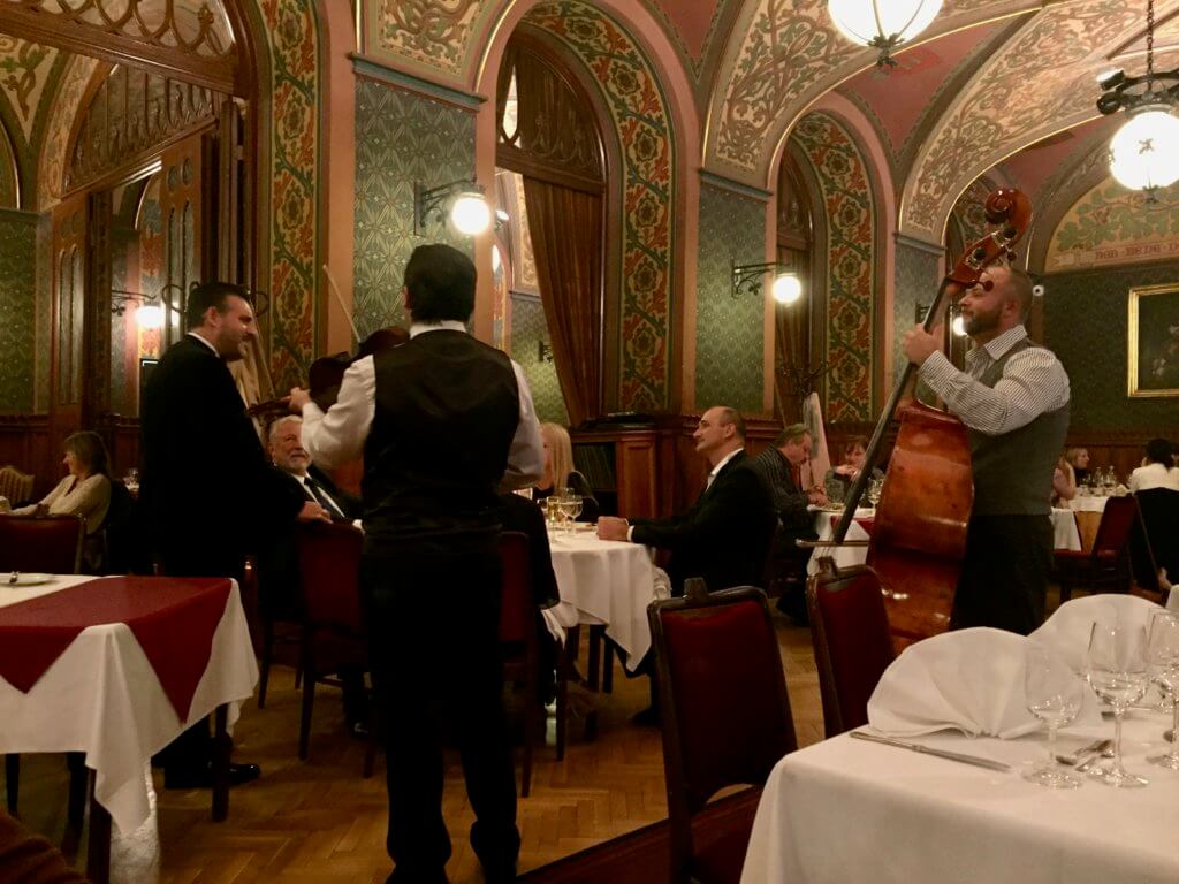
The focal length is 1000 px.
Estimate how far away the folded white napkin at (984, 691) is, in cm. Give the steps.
Edges: (869, 700), (1097, 705)
Physical size parallel to the image plane ≈ 32.1 cm
Size in the image = √((1097 - 869)² + (705 - 700)²) = 228 px
Distance from the camera = focal length · physical size / size in the image = 1000 · 32.1 / 228 = 140.8 cm
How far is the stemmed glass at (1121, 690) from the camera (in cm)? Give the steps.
Edges: (1118, 622), (1118, 787)
Physical size parallel to the image plane ≈ 24.1 cm
Size in the image = 787 - 622 = 165 px
Distance from the camera = focal length · physical size / size in the image = 1000 · 24.1 / 165 = 146.1 cm
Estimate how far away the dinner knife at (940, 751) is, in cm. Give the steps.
Edges: (850, 732), (1011, 769)
Physical size parallel to the image plane ≈ 21.6 cm
Size in the image = √((1011 - 850)² + (769 - 732)²) = 165 px
Distance from the camera = focal length · physical size / size in the image = 1000 · 21.6 / 165 = 130.9 cm
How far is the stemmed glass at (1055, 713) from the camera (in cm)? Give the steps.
Edges: (1053, 651), (1053, 787)
Physical size parallel to the image plane ≈ 18.0 cm
Size in the image = 787 - 651 = 136 px
Distance from the camera = focal length · physical size / size in the image = 1000 · 18.0 / 136 = 132.4 cm
